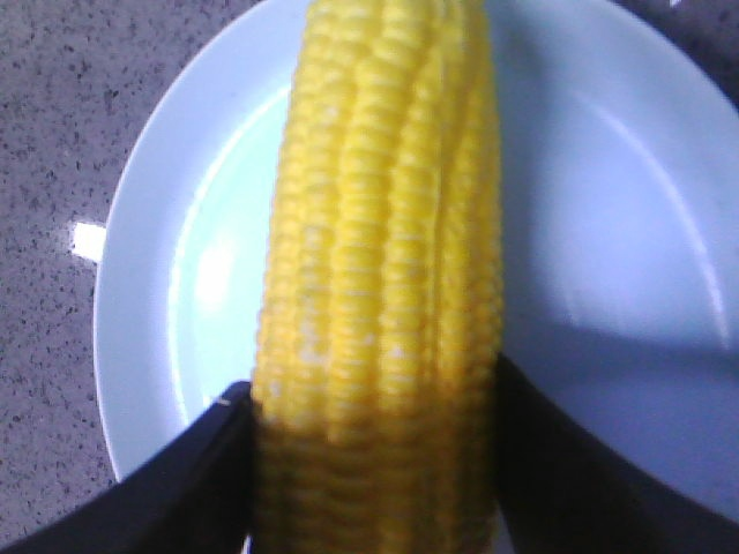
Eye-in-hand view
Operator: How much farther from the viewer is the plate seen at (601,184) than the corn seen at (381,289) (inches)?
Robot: The difference in camera distance, the plate seen at (601,184) minus the corn seen at (381,289), is 1.1 inches.
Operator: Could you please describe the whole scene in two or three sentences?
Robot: A yellow ear of corn is seen close up, above a round, pale plate that rests on a grey speckled surface. Two dark, blurry gripper fingers reach in from the bottom of the view, one on each side of the corn. Light reflects off the left part of the plate, while its right side is in bluish shadow.
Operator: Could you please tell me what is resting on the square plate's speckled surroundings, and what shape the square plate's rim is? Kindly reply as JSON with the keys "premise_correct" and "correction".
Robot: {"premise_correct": false, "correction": "The plate is round, not square, and its rim is curved; the plate itself rests on the speckled surface."}
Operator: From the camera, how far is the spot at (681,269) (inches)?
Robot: The camera's distance to the spot at (681,269) comes out to 4.4 inches.
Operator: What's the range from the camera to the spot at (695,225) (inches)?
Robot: The estimated depth of the spot at (695,225) from the camera is 4.3 inches.
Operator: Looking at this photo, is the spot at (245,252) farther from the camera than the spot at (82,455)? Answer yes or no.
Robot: No.
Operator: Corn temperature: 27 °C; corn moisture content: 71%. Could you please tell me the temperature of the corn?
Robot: The corn's temperature is 27 °C.
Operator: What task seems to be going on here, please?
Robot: The gripper seems to be picking up an ear of corn from a plate or placing it there.
